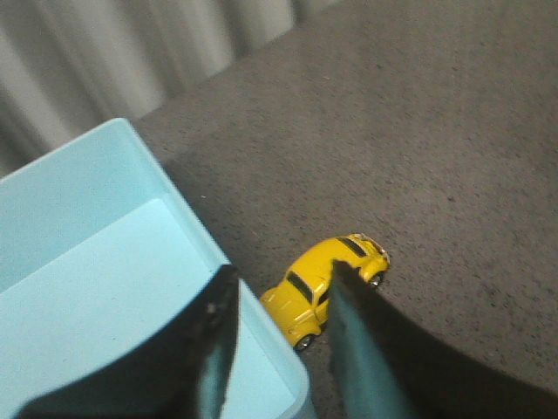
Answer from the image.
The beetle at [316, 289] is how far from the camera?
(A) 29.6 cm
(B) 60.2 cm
(A) 29.6 cm
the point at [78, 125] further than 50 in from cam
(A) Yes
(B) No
(B) No
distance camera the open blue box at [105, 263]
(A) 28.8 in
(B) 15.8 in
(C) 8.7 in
(B) 15.8 in
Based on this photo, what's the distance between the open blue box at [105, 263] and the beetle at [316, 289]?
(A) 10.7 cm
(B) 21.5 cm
(B) 21.5 cm
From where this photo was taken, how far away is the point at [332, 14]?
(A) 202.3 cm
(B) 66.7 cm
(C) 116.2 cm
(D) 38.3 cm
(B) 66.7 cm
